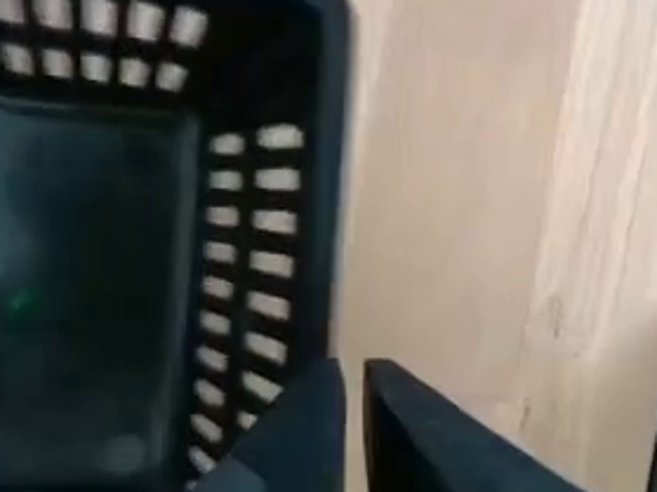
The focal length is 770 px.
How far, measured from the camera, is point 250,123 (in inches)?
6.09

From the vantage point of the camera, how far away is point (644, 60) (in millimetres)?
205

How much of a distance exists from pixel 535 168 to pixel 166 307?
98mm

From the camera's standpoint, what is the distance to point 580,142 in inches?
7.90

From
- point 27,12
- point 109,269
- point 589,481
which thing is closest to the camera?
point 27,12

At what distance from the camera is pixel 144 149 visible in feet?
0.56

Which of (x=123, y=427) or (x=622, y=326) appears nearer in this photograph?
(x=123, y=427)

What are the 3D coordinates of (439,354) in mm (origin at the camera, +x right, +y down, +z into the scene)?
(27, 27, 191)

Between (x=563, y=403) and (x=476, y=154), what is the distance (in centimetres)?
7.0

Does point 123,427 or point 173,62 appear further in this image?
point 123,427

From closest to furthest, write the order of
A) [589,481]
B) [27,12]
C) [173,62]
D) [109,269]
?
[27,12], [173,62], [109,269], [589,481]

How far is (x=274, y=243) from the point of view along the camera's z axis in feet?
0.48

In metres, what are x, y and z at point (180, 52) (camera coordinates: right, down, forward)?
(-0.028, -0.036, 0.143)

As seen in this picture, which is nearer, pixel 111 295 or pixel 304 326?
pixel 304 326

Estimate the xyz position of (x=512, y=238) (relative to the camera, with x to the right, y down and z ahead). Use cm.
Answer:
(4.6, -0.2, 19.6)

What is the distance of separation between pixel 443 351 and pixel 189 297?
6.4 cm

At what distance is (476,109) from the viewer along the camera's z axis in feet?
0.62

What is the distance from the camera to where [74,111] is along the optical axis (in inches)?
6.52

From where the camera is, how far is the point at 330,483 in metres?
0.07

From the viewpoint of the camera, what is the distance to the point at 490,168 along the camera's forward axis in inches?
7.59

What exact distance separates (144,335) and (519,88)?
0.11m

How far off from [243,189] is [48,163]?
0.04 m

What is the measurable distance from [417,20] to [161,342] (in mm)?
97
